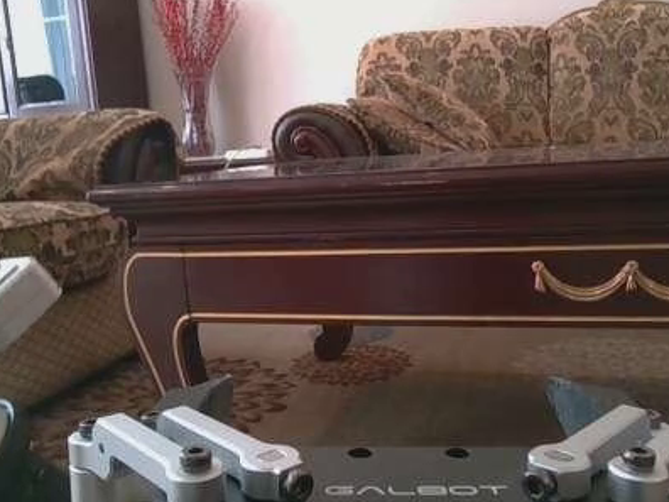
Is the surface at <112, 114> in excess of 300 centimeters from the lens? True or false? false
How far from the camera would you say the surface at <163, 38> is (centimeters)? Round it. Its depth is about 319 centimeters.
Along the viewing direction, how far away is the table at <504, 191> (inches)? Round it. 31 inches from the camera.
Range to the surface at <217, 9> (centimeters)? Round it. Approximately 299 centimeters.
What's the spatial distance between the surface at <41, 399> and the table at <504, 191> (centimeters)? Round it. Looks like 111 centimeters.
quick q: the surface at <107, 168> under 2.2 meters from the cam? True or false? true
